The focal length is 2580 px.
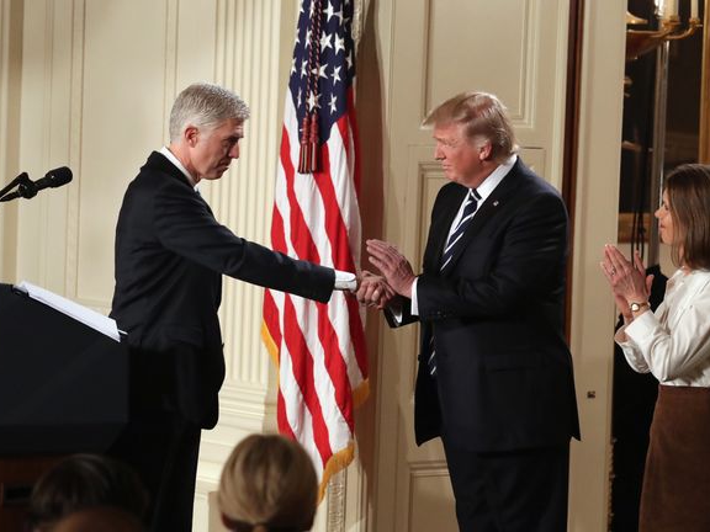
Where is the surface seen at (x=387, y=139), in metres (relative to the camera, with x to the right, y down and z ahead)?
(0.12, -0.46, 9.42)

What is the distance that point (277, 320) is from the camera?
9.36 meters

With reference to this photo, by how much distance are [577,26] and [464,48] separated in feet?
2.17

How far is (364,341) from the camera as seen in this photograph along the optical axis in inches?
365

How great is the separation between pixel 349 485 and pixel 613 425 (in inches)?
85.9

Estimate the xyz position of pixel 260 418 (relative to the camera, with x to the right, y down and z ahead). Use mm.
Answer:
(-359, 580, 9816)

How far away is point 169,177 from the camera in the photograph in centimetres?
738

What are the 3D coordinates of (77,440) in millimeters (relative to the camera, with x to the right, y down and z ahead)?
(-676, 424, 6261)

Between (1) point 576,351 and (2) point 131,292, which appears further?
(1) point 576,351

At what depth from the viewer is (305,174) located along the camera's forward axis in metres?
9.15

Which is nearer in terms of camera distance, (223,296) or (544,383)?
(544,383)

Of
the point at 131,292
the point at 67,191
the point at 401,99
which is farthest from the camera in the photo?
the point at 67,191

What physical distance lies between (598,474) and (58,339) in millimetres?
4500

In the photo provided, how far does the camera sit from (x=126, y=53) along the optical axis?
36.2ft

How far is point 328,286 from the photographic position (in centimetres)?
791

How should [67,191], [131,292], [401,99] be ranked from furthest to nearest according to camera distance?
[67,191] > [401,99] > [131,292]

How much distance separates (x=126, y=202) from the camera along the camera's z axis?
752cm

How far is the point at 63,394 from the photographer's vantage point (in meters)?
6.15

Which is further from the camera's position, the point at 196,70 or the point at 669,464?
the point at 196,70

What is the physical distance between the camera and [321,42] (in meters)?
9.13

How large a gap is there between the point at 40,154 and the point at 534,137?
281cm

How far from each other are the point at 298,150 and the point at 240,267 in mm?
1836

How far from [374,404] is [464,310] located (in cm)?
222
